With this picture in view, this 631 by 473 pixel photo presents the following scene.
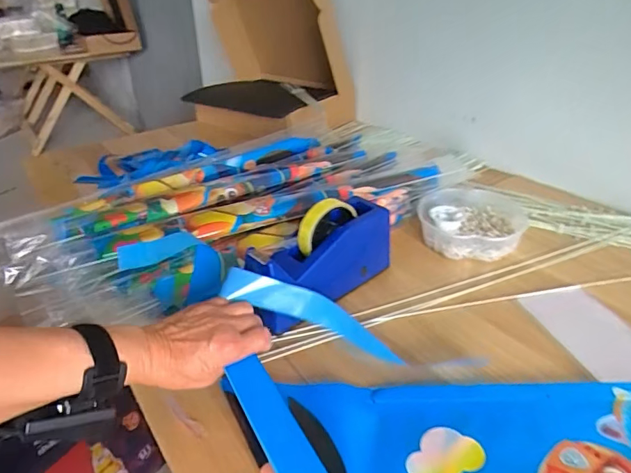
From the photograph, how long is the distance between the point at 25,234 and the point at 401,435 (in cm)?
53.7

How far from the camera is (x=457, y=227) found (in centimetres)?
67.4

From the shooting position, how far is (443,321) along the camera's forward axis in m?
0.551

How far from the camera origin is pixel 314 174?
765mm

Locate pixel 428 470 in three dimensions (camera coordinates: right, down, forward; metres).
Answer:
(0.097, 0.201, 0.391)

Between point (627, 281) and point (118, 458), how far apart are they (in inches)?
34.56

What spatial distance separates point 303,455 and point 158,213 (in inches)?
14.91

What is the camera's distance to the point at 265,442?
0.393m

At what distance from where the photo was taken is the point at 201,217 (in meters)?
0.596

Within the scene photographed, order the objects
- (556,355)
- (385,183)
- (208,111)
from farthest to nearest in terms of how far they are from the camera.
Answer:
1. (208,111)
2. (385,183)
3. (556,355)

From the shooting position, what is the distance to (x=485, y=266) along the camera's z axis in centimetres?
64.6

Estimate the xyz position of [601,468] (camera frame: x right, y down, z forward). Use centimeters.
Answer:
(24.4, 19.8, 38.9)

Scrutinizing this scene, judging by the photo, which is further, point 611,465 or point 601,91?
point 601,91

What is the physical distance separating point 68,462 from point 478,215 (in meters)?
0.764

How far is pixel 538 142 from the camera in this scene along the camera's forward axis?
1.889 meters

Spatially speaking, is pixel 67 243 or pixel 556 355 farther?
pixel 67 243

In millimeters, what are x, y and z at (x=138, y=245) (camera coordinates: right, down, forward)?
(-219, 12, 565)

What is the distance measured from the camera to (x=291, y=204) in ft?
2.089

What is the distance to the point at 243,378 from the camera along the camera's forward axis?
42.8 cm

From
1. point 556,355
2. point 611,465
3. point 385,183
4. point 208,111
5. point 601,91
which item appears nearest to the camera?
point 611,465

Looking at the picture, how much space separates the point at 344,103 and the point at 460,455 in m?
0.936

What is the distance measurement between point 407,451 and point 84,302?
0.396m

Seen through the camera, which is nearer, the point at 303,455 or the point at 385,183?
the point at 303,455
